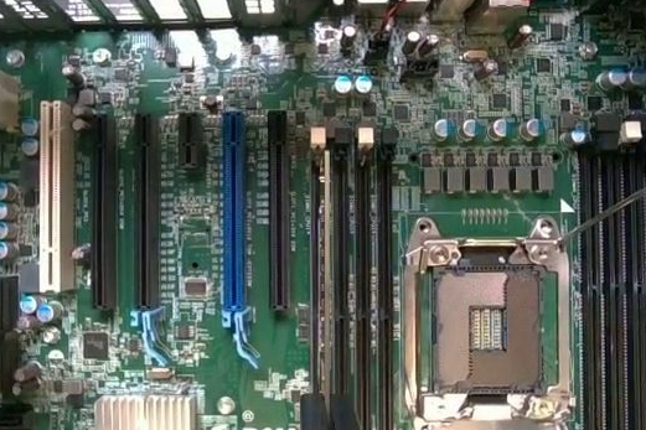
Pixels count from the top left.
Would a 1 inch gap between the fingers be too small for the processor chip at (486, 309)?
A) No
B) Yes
B
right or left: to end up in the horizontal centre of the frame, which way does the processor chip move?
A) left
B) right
A
